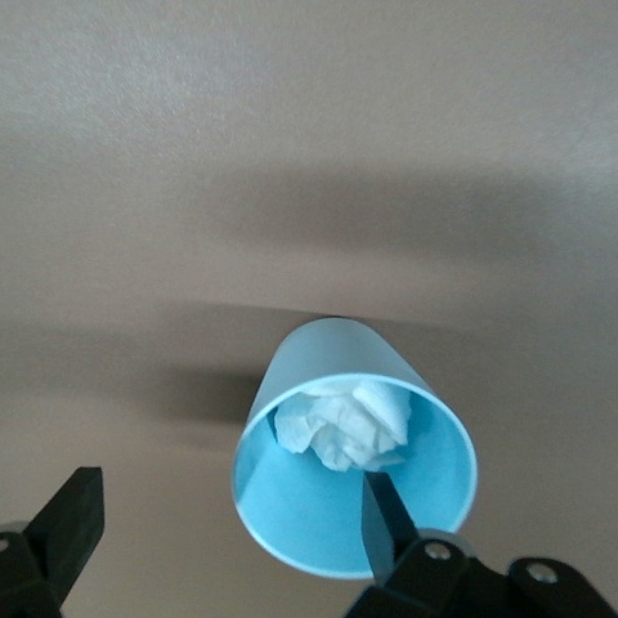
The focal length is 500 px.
in the cam frame, jaws up or down toward the outer cup
Tell me briefly.
Move the hand down.

How much left-right adjustment before the fingers are lined up with the outer cup? Tell me briefly.
Best guess: 2.4 cm right.

How far does the hand need to go straight ahead to be even with the outer cup? Tell me briefly.
Still 2.4 cm.

